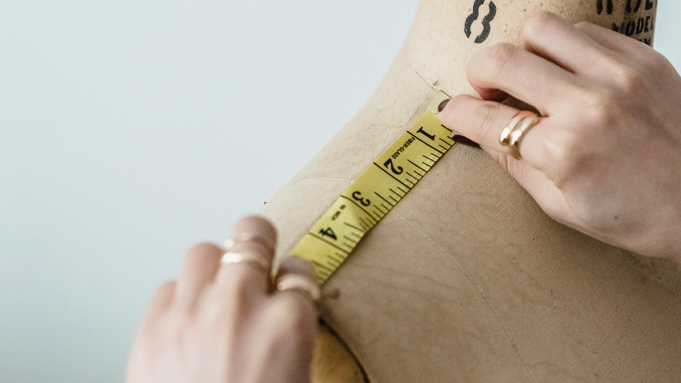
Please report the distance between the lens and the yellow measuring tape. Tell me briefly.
The camera is 31.5 inches from the yellow measuring tape.
